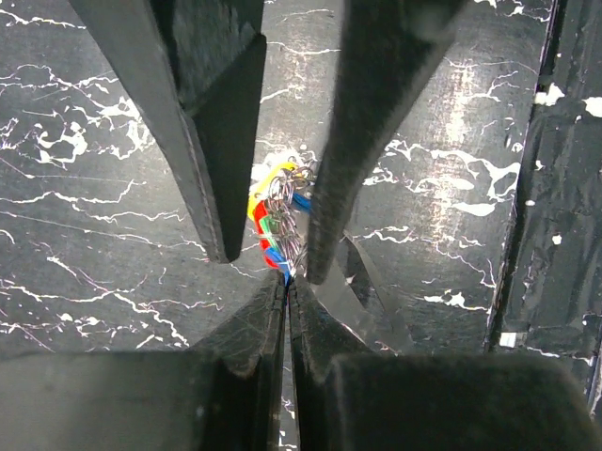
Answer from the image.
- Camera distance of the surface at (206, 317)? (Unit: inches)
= 11.6
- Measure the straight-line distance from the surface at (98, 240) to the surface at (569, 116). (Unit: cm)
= 34.3
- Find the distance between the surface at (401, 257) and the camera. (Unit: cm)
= 28.1
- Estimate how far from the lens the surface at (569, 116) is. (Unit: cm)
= 27.0
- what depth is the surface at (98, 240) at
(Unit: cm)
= 30.3
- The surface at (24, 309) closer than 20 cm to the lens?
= No.
